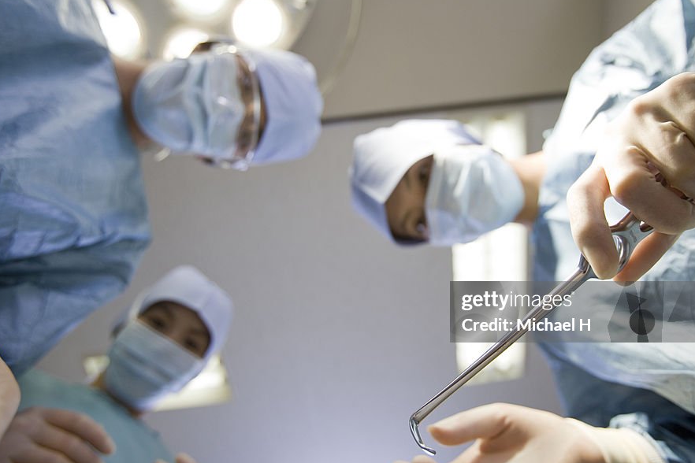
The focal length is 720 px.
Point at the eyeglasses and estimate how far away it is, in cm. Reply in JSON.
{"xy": [251, 112], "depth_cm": 89.9}
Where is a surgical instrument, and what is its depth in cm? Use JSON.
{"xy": [566, 287], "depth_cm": 52.0}
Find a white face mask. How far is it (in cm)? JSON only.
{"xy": [192, 104], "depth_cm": 84.8}
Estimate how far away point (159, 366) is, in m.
0.925
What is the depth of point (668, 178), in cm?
49.3
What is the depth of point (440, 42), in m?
1.041
